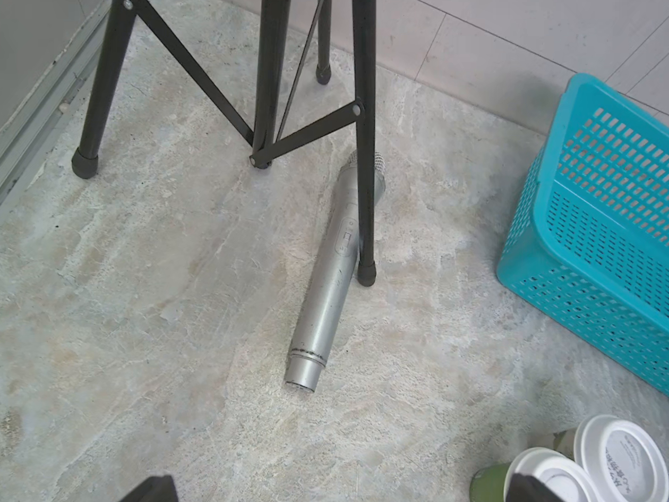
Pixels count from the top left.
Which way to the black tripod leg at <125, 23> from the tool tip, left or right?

In the photo, the black tripod leg at <125, 23> is found to the left of the gripper.

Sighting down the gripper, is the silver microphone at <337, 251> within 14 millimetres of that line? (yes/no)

No

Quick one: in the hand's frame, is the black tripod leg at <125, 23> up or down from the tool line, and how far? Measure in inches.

For the arm to point straight at the black tripod leg at <125, 23>, its up/down shift in the gripper's frame is 4.8 inches up.

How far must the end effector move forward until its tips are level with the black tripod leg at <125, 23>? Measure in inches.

Along the gripper's pointing direction, the black tripod leg at <125, 23> lies ahead of the fingertips by 7.9 inches.

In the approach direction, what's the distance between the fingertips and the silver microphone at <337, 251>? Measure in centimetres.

Looking down the gripper's axis, the fingertips are behind the silver microphone at <337, 251> by 23.0 centimetres.

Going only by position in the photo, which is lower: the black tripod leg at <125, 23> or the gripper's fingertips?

The gripper's fingertips are lower in the photo.

